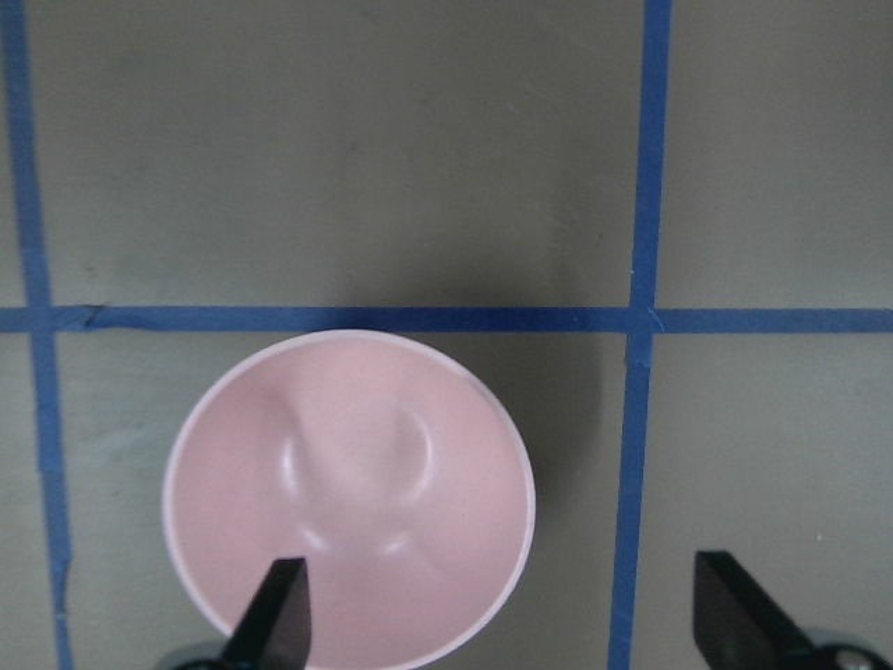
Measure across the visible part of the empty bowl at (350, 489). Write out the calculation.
Physical size ≈ 11.9 cm
Opposite edges: (162, 500), (535, 500)
Size in pixels = 535 - 162 = 373 px
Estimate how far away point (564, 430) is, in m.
0.26
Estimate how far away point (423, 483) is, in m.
0.26
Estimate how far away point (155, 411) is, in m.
0.26
